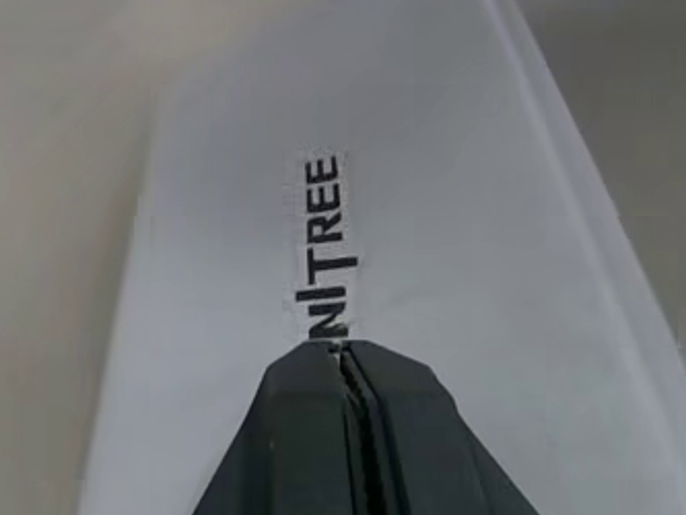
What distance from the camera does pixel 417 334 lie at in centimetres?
11.0

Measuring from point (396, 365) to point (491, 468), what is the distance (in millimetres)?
16

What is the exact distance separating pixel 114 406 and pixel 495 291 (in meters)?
0.06

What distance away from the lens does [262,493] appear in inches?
2.52

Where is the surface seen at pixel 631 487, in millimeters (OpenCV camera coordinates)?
(31, 25, 87)

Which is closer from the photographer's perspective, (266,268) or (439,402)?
(439,402)

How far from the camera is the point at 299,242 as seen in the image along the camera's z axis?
0.13 m

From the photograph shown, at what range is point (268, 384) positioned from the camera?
0.08m

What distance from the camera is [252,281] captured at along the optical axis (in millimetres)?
127

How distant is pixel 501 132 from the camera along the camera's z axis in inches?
5.34

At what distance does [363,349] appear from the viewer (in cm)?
8.6

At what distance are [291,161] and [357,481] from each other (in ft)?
0.28

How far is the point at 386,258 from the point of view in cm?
12.2

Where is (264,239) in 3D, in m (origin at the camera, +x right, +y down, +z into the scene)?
(-0.013, -0.003, 0.134)

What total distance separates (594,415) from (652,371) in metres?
0.01

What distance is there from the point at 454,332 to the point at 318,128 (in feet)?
0.19

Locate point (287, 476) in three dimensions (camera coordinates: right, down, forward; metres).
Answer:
(-0.005, 0.018, 0.065)

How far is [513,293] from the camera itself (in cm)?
11.0

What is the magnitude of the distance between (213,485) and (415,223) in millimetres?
67
